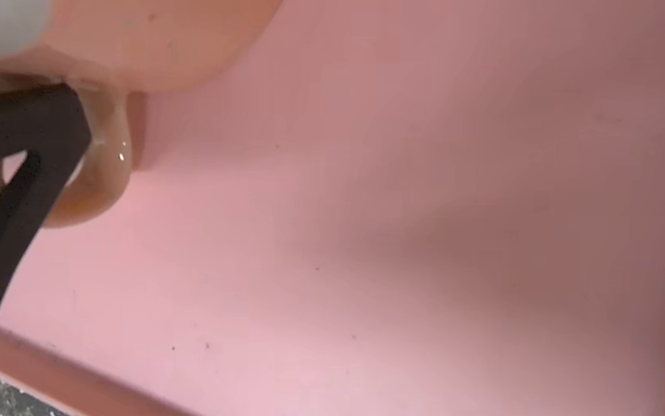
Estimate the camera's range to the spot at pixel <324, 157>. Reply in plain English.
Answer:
The camera is 141 mm from the spot at pixel <324, 157>.
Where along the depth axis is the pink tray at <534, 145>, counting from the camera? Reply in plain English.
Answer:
It's roughly 127 mm from the lens.
